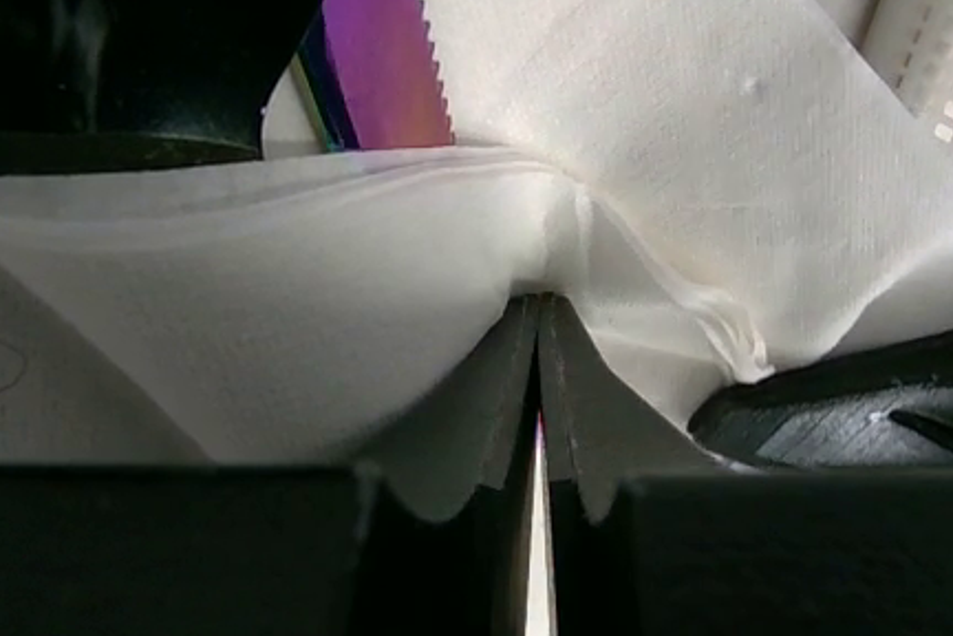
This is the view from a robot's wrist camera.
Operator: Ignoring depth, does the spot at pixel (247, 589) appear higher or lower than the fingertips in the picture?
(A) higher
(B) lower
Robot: (B) lower
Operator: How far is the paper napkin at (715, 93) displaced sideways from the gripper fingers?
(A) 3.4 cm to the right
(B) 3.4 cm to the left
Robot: (A) 3.4 cm to the right
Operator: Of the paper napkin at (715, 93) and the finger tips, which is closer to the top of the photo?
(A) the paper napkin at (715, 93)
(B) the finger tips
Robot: (A) the paper napkin at (715, 93)
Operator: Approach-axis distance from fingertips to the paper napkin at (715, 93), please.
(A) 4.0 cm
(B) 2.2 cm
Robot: (B) 2.2 cm
